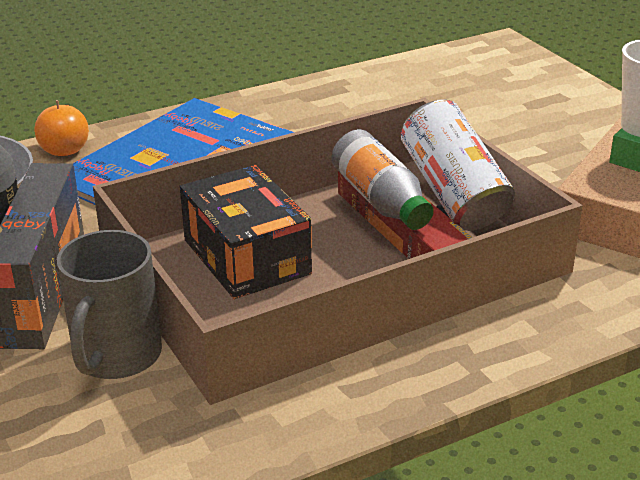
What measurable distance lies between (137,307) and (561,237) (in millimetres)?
395

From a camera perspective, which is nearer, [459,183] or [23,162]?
[459,183]

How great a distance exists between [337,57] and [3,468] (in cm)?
265.1

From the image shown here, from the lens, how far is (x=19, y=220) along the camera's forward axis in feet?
3.138

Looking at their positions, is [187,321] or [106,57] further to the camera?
[106,57]

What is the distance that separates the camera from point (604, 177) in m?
1.090

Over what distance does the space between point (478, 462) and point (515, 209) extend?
92.7 cm

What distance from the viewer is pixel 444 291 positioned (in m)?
0.963

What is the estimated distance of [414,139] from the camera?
42.08 inches

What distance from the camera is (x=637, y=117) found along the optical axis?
1080 mm

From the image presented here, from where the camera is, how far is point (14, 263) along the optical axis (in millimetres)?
901

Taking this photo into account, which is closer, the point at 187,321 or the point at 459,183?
the point at 187,321

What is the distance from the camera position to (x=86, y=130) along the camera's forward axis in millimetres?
1230

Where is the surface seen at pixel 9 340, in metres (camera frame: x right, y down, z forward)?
(-0.270, 0.087, 0.945)

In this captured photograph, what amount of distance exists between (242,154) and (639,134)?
15.73 inches

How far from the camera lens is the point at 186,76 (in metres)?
3.254

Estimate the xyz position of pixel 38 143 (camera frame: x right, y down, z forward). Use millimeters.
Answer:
(-318, -109, 1229)
